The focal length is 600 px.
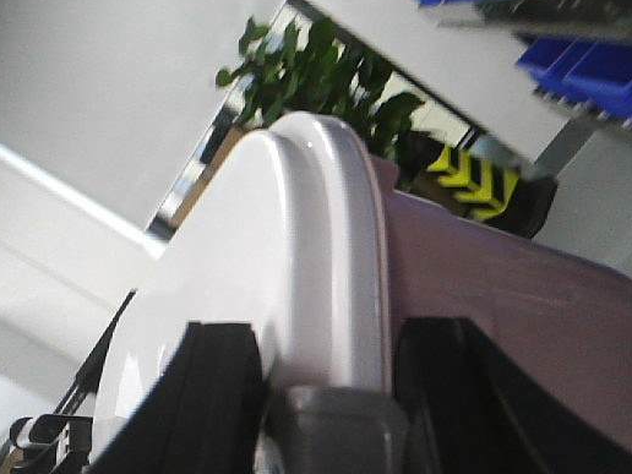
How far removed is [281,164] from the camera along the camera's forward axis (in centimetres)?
17.8

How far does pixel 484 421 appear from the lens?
91mm

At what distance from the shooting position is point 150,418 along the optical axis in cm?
9.1

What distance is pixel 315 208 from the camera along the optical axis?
155 millimetres

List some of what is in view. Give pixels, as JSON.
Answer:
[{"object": "yellow-black chevron marking", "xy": [469, 178]}, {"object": "potted plant", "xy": [323, 72]}]

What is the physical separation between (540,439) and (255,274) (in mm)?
99

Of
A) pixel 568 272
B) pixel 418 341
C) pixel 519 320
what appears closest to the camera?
pixel 418 341

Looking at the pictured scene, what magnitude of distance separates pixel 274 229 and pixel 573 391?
9.6 cm

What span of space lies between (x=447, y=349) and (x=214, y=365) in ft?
0.13

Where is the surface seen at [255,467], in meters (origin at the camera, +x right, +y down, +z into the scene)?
(-0.010, 0.039, 0.105)

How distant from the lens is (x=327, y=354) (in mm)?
110

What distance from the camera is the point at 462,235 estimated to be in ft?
0.67

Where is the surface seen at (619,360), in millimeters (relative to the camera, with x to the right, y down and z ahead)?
(98, 40, 199)

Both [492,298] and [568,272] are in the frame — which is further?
[568,272]

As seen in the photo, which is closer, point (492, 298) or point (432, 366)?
point (432, 366)

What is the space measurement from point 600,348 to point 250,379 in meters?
0.14

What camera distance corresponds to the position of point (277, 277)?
0.14 m

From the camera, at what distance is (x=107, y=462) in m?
0.08
